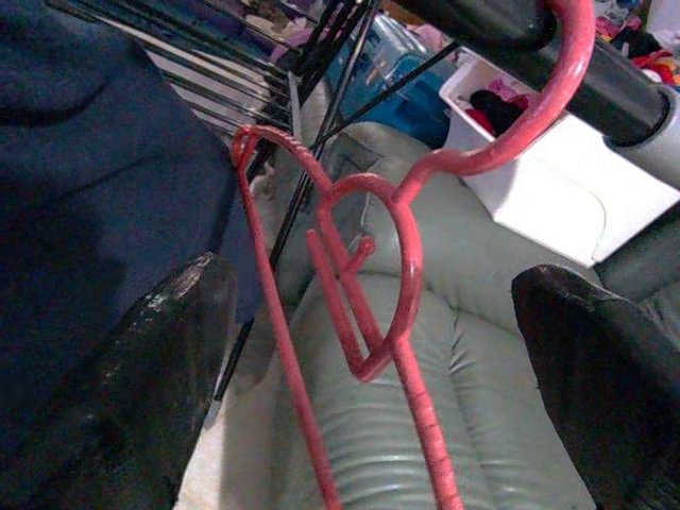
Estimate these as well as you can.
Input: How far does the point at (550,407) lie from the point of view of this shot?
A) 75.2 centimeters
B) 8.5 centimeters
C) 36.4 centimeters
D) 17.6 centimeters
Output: B)
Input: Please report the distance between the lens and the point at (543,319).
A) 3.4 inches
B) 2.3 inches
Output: A)
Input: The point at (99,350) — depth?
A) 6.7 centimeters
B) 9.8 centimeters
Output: A)
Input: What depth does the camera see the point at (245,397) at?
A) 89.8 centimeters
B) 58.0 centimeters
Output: A)
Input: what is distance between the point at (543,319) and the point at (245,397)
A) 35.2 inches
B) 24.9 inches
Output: A)
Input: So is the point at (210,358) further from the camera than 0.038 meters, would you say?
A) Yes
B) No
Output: A)
